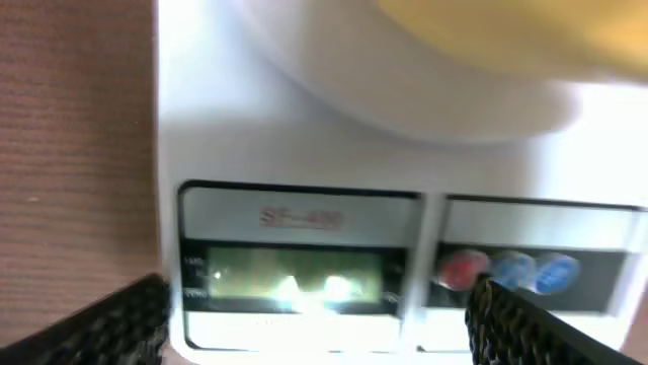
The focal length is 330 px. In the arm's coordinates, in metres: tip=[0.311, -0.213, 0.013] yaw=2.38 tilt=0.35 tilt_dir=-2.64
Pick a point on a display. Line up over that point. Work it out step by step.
Display: pixel (296, 277)
Where the gripper would land: (322, 293)
Offset right in the picture ≈ -0.008 m
Offset up in the picture ≈ 0.007 m
Picture right, in the arm's axes = (cos(yaw), sin(yaw)) = (cos(2.38), sin(2.38)) = (-0.724, 0.690)
Picture up, in the arm's axes = (-sin(yaw), cos(yaw)) = (-0.690, -0.724)
Move = offset right × picture right + offset up × picture up = -0.008 × (-0.724, 0.690) + 0.007 × (-0.690, -0.724) = (0.001, -0.011) m
New position = tip + move = (0.311, -0.213) + (0.001, -0.011) = (0.312, -0.224) m
Length of the move = √(0.001² + (-0.011)²) = 0.011 m
Already lined up (within 0.02 m)? 0.011 < 0.02, so yes
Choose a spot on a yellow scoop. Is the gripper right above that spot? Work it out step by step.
Yellow scoop: pixel (574, 40)
Where the gripper would land: (322, 293)
Offset right in the picture ≈ 0.060 m
Offset up in the picture ≈ 0.071 m
Picture right, in the arm's axes = (cos(yaw), sin(yaw)) = (cos(2.38), sin(2.38)) = (-0.724, 0.690)
Picture up, in the arm's axes = (-sin(yaw), cos(yaw)) = (-0.690, -0.724)
Move = offset right × picture right + offset up × picture up = 0.060 × (-0.724, 0.690) + 0.071 × (-0.690, -0.724) = (-0.092, -0.010) m
New position = tip + move = (0.311, -0.213) + (-0.092, -0.010) = (0.219, -0.223) m
Length of the move = √((-0.092)² + (-0.010)²) = 0.093 m
Lined up (within 0.02 m)? 0.093 ≥ 0.02, so no
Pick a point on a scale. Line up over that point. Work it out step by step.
Scale: pixel (294, 188)
Where the gripper would land: (322, 293)
Offset right in the picture ≈ -0.008 m
Offset up in the picture ≈ 0.033 m
Picture right, in the arm's axes = (cos(yaw), sin(yaw)) = (cos(2.38), sin(2.38)) = (-0.724, 0.690)
Picture up, in the arm's axes = (-sin(yaw), cos(yaw)) = (-0.690, -0.724)
Move = offset right × picture right + offset up × picture up = -0.008 × (-0.724, 0.690) + 0.033 × (-0.690, -0.724) = (-0.017, -0.029) m
New position = tip + move = (0.311, -0.213) + (-0.017, -0.029) = (0.294, -0.242) m
Length of the move = √((-0.017)² + (-0.029)²) = 0.034 m
Already lined up (within 0.02 m)? 0.034 ≥ 0.02, so no
